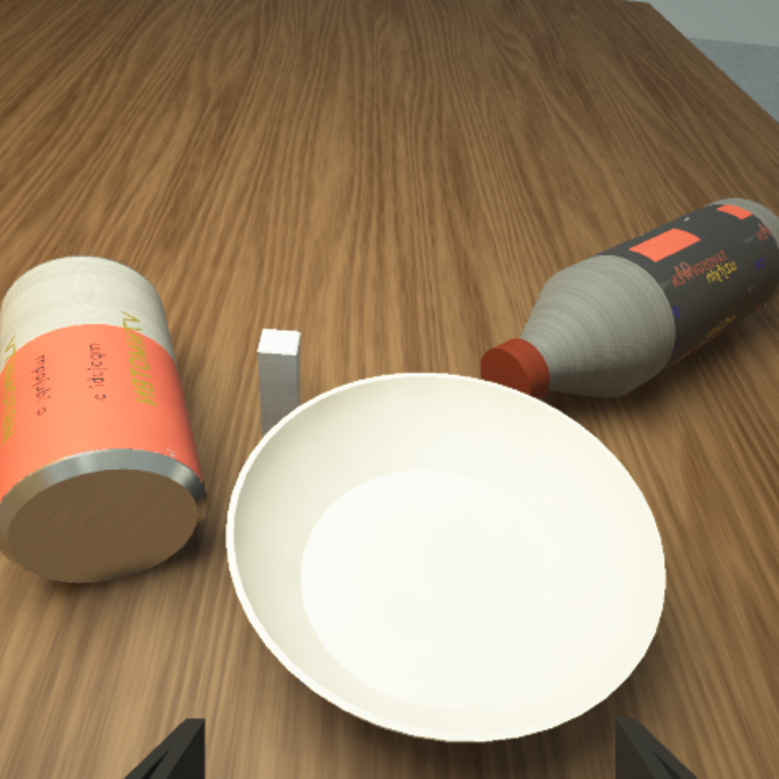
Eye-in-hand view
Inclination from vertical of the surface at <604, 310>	56°
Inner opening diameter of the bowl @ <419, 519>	14 cm
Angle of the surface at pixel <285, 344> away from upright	88°
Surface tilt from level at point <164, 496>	90°
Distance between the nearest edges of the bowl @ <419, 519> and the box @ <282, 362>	2 cm
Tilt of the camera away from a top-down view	48°
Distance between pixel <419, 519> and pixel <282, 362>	8 cm
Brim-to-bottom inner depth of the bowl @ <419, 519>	3 cm
